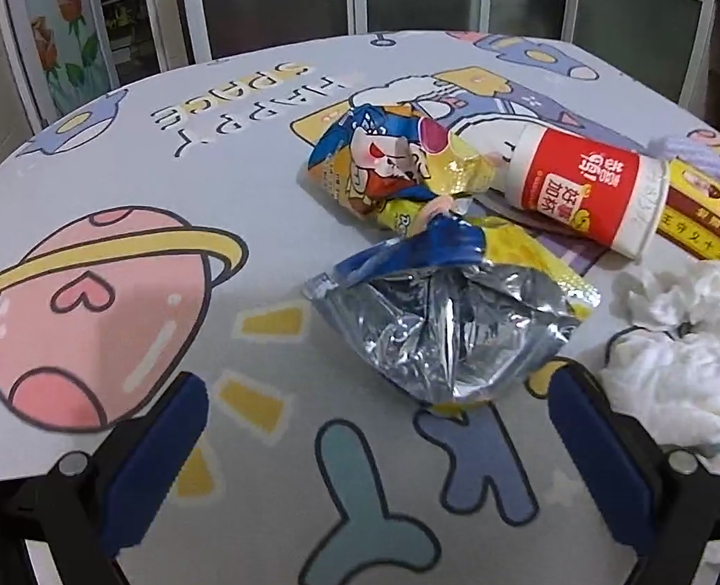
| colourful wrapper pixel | (385, 165) |
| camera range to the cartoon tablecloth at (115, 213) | 24.9 centimetres |
